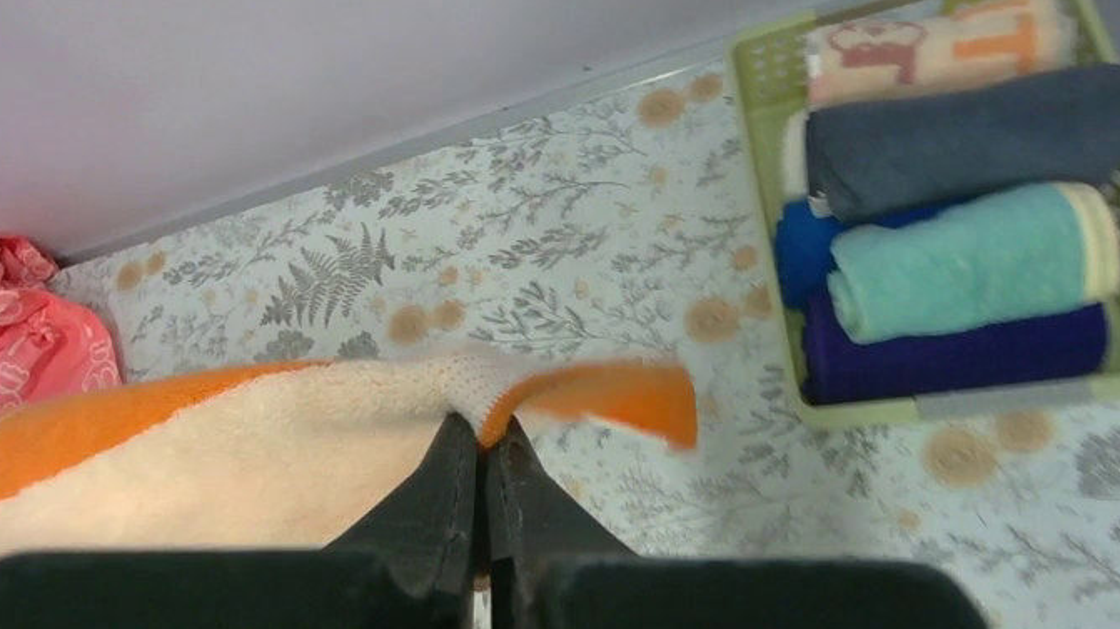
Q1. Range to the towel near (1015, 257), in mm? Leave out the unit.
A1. 380

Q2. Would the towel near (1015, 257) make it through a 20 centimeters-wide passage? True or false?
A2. True

